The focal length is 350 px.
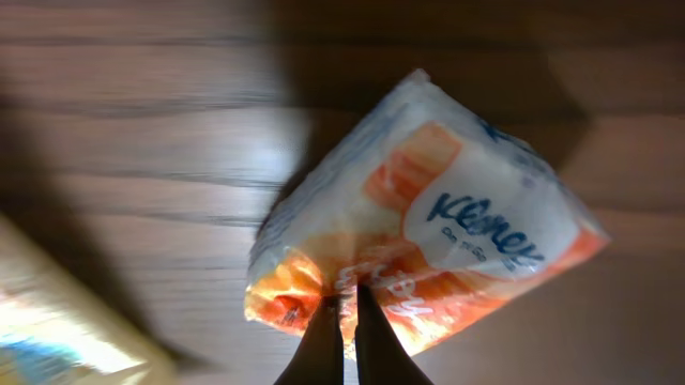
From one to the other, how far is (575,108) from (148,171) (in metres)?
0.110

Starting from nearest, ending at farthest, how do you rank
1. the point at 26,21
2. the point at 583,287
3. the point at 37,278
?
the point at 26,21
the point at 37,278
the point at 583,287

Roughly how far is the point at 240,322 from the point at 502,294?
3.72 inches

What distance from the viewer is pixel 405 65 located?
7.7cm

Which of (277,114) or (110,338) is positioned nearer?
(277,114)

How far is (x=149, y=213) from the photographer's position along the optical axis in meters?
0.104

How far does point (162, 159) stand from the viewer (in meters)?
0.093

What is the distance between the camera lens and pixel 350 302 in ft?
0.281

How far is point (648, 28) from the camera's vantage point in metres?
0.071

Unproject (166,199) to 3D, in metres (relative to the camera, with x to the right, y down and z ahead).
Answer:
(-0.050, 0.002, 0.100)

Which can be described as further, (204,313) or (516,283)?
(204,313)

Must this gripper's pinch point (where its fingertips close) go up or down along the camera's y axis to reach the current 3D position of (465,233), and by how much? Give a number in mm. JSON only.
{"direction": "up", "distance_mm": 25}

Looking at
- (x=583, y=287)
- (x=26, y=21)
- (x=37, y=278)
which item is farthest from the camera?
(x=583, y=287)

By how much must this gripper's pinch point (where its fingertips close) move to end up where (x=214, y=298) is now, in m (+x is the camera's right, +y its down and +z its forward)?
(-0.045, 0.004, 0.030)

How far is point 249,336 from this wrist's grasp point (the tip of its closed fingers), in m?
0.059

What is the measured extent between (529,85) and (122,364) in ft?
0.518

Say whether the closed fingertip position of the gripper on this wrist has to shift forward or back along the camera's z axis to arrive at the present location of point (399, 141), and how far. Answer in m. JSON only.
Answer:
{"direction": "back", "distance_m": 0.025}

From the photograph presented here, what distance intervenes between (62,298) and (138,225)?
30 mm

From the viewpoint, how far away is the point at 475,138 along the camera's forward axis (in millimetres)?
70

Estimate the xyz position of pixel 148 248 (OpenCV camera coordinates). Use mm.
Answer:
(-62, 19, 112)

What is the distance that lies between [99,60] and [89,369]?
0.104 m

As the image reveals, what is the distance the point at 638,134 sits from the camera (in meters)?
0.084

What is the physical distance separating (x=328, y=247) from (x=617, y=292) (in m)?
0.104

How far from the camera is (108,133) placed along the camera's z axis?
8.9cm

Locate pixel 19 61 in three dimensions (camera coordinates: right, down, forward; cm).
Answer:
(-7.4, -3.0, 7.9)

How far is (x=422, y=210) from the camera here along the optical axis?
0.250ft
